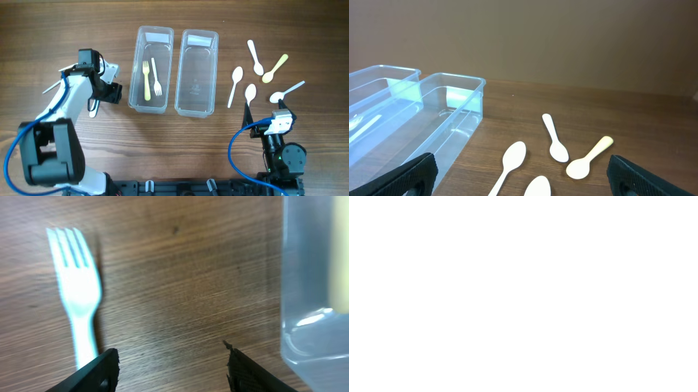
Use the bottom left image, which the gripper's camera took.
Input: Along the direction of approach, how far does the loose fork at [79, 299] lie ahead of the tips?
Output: 39 mm or so.
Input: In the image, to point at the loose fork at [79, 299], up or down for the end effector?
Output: Shift up.
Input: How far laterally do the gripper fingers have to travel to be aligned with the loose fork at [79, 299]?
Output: For the loose fork at [79, 299]: 67 mm left.
